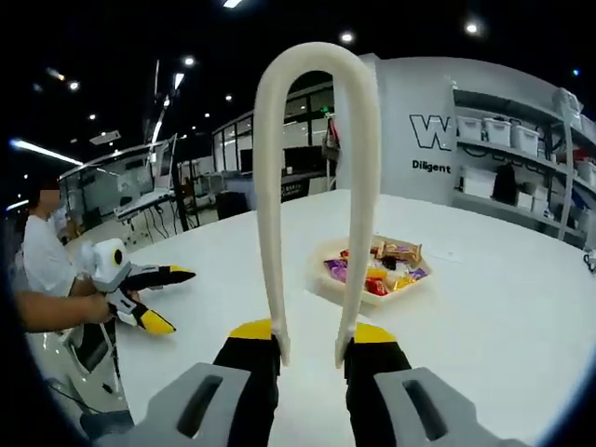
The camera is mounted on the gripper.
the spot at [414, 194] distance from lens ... 235 cm.
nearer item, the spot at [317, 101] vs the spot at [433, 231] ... The spot at [433, 231].
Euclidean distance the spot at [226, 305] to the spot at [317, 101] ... 406 cm.
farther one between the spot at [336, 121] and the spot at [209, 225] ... The spot at [336, 121].
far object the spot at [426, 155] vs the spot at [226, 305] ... The spot at [426, 155].
